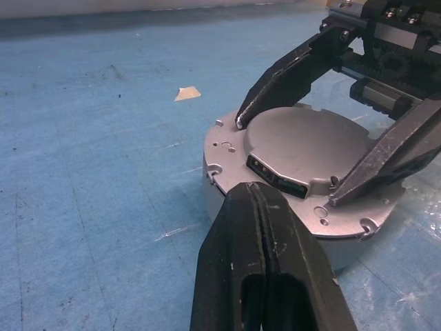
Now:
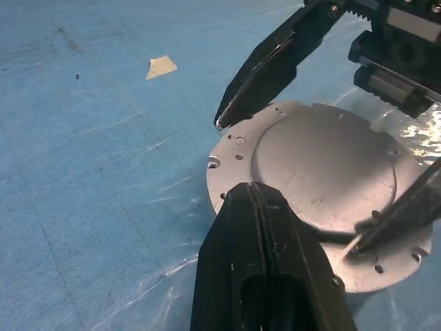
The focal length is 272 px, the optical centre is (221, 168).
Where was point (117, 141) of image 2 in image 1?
[143, 139]
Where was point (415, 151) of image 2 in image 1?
hidden
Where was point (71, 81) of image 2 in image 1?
[114, 98]
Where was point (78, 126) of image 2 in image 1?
[114, 127]
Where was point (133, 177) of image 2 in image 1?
[152, 163]
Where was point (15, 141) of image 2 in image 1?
[64, 132]
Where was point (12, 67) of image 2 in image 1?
[71, 87]
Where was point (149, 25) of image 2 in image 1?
[183, 67]
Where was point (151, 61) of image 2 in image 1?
[180, 89]
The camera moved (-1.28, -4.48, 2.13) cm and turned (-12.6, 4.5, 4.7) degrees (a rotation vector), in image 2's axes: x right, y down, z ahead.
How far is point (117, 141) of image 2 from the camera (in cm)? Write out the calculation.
Same point in image 1: (143, 139)
Lens distortion: small
Corrected for the turn = (143, 139) rotated by (12.6, -4.5, -4.7) degrees = (110, 82)
Shift in y = 82 − 141 = -59 px
Pixels from centre = 82 − 168 = -86 px
Depth = (focal length × move down − pixels from centre × move ahead) / shift = (272 × (-4.48) − (-86) × 2.13) / (-59) = (-1218.56 − (-183.18)) / (-59) = -1035.38 / (-59) = 17.5 cm
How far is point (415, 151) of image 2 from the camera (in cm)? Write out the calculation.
Same point in image 1: hidden, so can't triangulate
Depth by eye ≈ 18.6 cm
